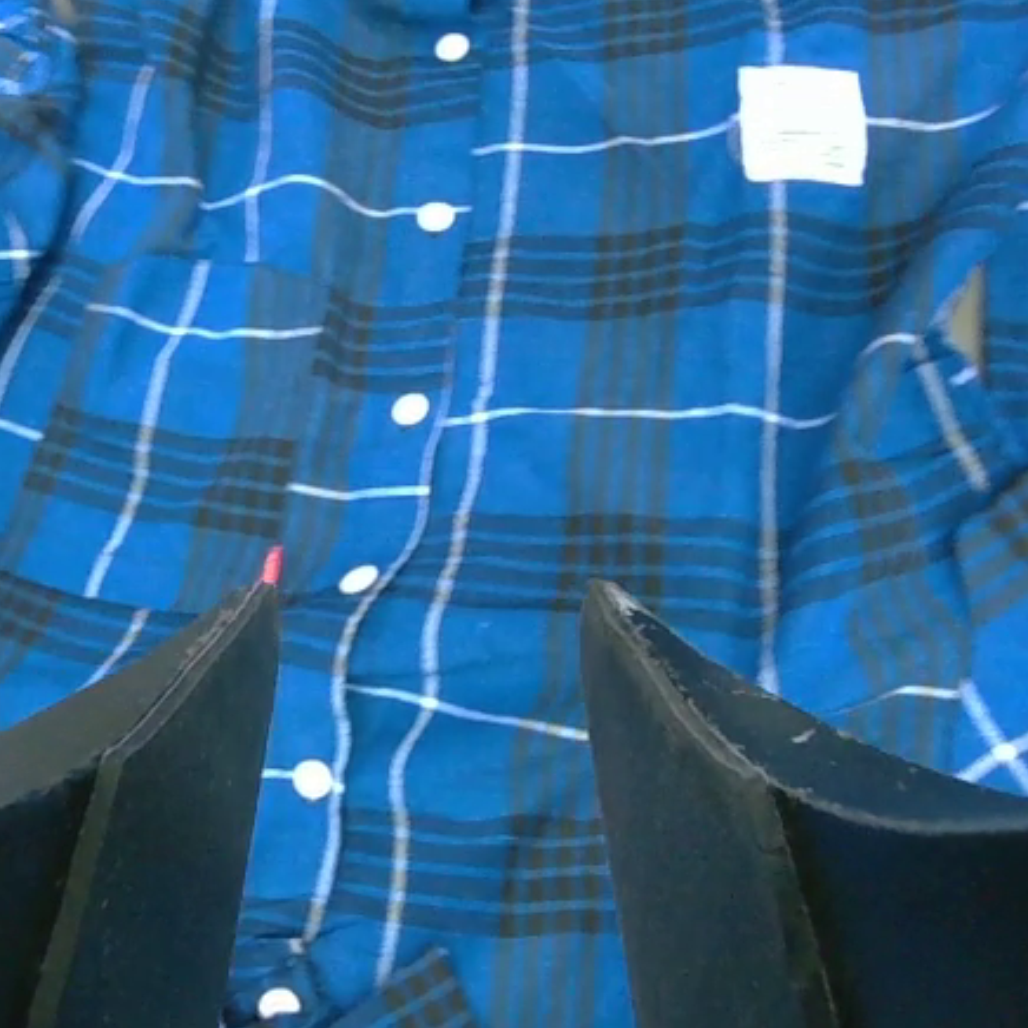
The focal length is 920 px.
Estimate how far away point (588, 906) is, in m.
0.294
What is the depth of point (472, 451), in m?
0.340
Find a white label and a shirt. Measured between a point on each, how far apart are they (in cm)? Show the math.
White label: pixel (800, 109), depth: about 35.0 cm
Shirt: pixel (387, 251), depth: about 38.3 cm
Gap across the image: about 16.6 cm
Depth gap = 38.3 - 35.0 = 3.3 cm
Distance = sqrt(gap across the image^2 + depth gap^2) = sqrt(16.6^2 + 3.3^2) = 16.9 cm
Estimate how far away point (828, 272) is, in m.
0.338
